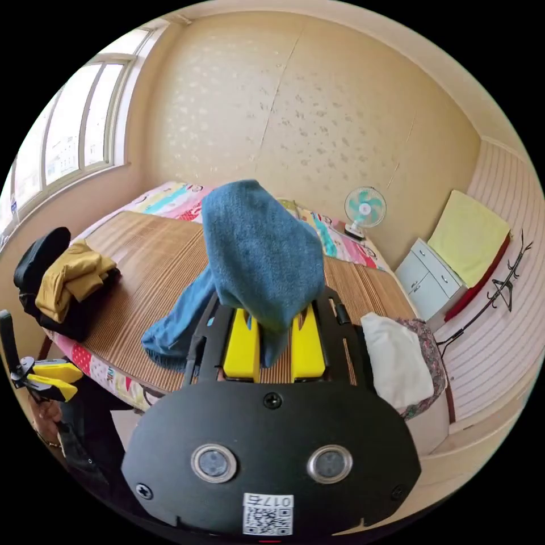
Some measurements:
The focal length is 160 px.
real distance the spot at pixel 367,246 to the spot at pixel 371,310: 80.2 centimeters.
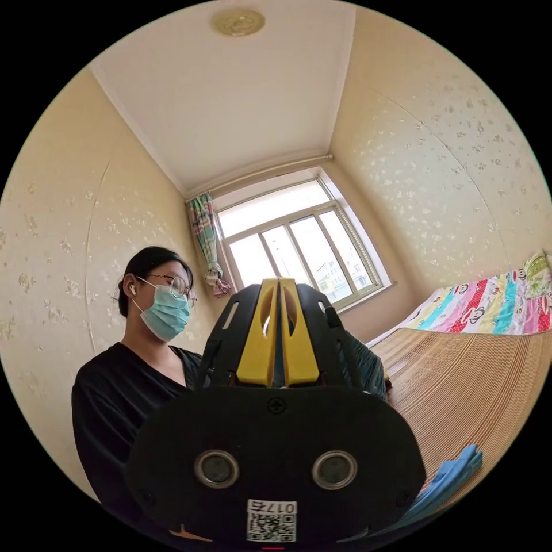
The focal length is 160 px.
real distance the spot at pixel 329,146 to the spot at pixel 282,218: 140.6 centimeters.
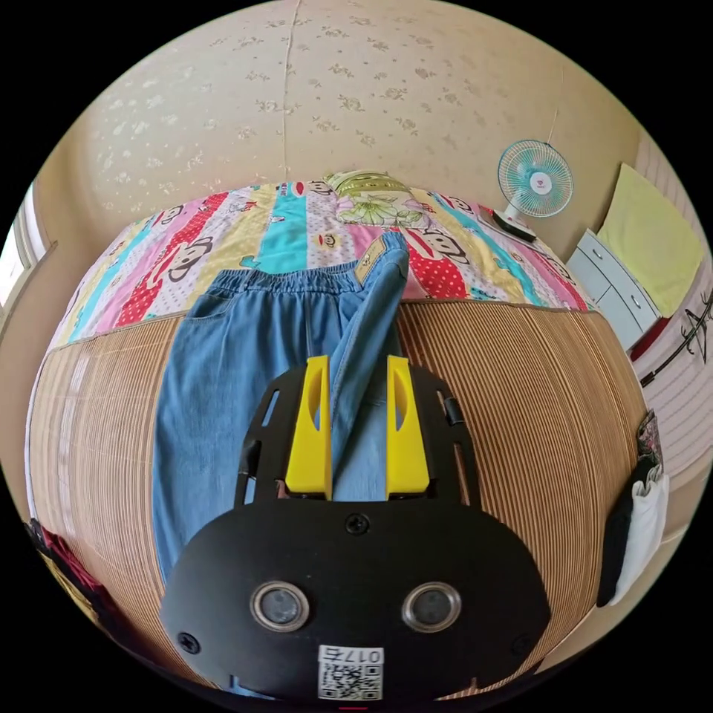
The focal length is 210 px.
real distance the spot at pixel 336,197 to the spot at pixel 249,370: 68.8 centimeters.
